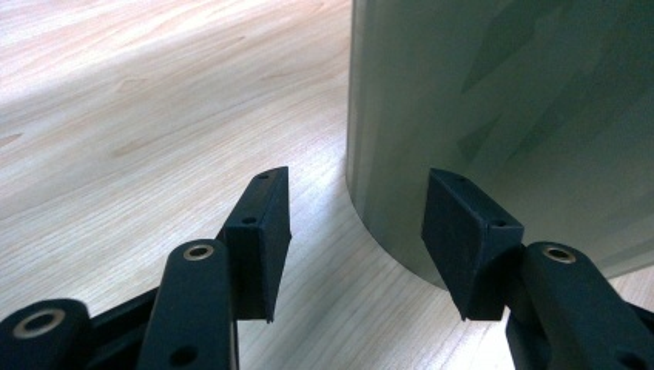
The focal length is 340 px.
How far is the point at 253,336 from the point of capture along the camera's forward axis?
15.4 centimetres

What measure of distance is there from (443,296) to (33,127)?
0.890ft

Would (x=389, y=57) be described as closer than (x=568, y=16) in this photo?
No

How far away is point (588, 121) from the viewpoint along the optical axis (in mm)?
87

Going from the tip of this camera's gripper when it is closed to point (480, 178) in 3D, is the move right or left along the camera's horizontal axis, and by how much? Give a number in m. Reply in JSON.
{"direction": "right", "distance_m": 0.035}

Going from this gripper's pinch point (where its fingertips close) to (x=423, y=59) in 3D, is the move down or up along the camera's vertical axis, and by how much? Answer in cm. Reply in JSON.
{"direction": "up", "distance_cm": 4.6}

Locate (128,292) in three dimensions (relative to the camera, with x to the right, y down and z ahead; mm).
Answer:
(-96, 52, 161)

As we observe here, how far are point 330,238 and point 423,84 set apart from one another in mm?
104

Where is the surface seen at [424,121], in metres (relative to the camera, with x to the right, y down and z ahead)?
(0.029, -0.019, 0.099)

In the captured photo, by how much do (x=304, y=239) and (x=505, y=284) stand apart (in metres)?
0.119

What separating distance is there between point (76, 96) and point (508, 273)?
0.283 meters

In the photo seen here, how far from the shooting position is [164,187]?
0.197 m

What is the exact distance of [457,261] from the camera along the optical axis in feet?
0.280

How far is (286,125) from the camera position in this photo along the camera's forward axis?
0.763 ft

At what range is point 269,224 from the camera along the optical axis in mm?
82

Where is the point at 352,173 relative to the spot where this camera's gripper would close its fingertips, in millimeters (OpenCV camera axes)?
(4, -14, 71)

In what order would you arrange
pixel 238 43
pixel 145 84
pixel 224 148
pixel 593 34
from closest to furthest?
pixel 593 34, pixel 224 148, pixel 145 84, pixel 238 43

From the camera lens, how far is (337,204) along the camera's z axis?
0.199m

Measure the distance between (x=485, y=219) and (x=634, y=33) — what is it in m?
0.044

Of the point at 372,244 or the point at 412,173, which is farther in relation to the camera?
the point at 372,244

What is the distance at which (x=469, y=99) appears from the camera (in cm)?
10.0

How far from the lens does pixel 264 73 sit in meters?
0.264

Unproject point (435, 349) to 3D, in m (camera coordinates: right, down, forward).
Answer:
(0.051, 0.077, 0.156)

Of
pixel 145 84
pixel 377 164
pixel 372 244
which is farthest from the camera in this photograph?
pixel 145 84

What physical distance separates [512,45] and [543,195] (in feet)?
0.131

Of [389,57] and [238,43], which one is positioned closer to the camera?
[389,57]

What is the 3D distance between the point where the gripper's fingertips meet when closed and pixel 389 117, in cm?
3.8
